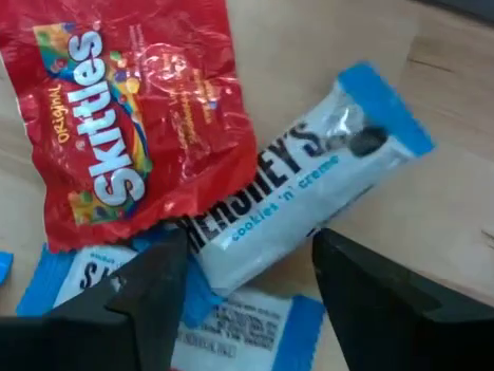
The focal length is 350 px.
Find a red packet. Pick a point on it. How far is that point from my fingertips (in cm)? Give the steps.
Where the fingertips would meet: pixel (258, 246), depth ~ 10.9 cm
Red packet: pixel (128, 115), depth ~ 10.7 cm
Forward = object depth - fingertip depth = 10.7 - 10.9 = -0.2 cm
Right of the fingertips ~ -4.1 cm
Down from the fingertips ~ -4.1 cm
Straight-line distance = sqrt(forward**2 + right**2 + down**2) = sqrt((-0.2)**2 + (-4.1)**2 + (-4.1)**2) = 5.8 cm
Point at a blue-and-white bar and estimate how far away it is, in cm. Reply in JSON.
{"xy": [307, 185], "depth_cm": 10.2}
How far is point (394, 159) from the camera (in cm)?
9.7
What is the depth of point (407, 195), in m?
0.12
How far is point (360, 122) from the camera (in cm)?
9.9
